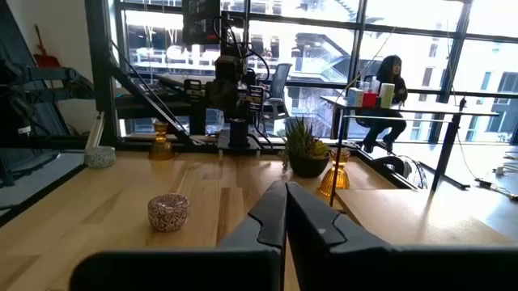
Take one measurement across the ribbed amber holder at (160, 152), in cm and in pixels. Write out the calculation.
Physical size ≈ 9.7 cm
Edge pixels: (161, 122), (161, 159)
Size in pixels = 159 − 122 = 37 px
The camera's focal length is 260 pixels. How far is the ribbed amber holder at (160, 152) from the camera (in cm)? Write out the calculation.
Distance from the camera = focal length × physical size / size in pixels = 260 × 9.7 / 37 = 68.2 cm
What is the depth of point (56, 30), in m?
2.88
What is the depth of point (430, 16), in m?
3.41
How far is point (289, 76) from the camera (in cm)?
344.3
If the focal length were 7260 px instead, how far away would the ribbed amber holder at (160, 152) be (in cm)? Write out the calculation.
Distance from the camera = focal length × physical size / size in pixels = 7260 × 9.7 / 37 = 1903.3 cm
